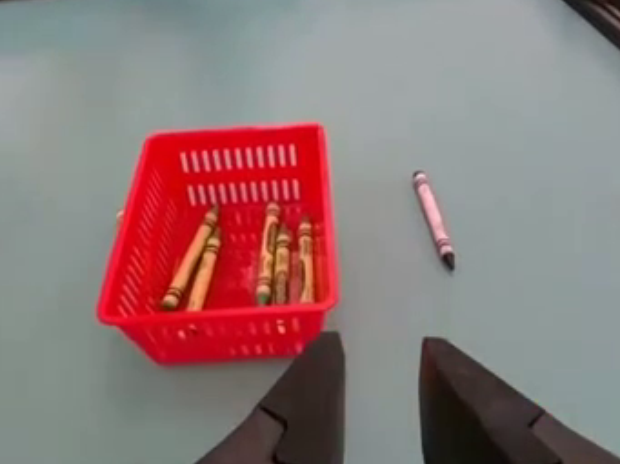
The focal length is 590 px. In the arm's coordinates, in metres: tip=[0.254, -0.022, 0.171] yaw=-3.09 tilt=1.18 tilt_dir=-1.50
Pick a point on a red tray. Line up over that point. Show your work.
Red tray: pixel (224, 244)
Spot straight below the gripper: below the picture
Offset right in the picture ≈ -0.086 m
Offset up in the picture ≈ 0.221 m
Picture right, in the arm's axes = (cos(yaw), sin(yaw)) = (cos(-3.09), sin(-3.09)) = (-0.999, -0.052)
Picture up, in the arm's axes = (-sin(yaw), cos(yaw)) = (0.052, -0.999)
Move = offset right · picture right + offset up · picture up = -0.086 · (-0.999, -0.052) + 0.221 · (0.052, -0.999) = (0.097, -0.216) m
Target = tip + move = (0.254, -0.022) + (0.097, -0.216) = (0.351, -0.238) m
Length of the move = √(0.097² + (-0.216)²) = 0.237 m
Lined up before the move (within 0.02 m)? 0.237 ≥ 0.02, so no
